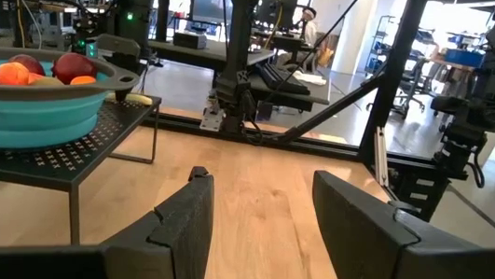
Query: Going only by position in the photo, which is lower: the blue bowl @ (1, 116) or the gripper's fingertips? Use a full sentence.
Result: In the photo, the gripper's fingertips appear lower than the blue bowl @ (1, 116).
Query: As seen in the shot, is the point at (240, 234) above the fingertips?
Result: No.
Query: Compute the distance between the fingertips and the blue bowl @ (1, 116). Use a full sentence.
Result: The gap from the gripper tips to the blue bowl @ (1, 116) is around 27.7 cm.
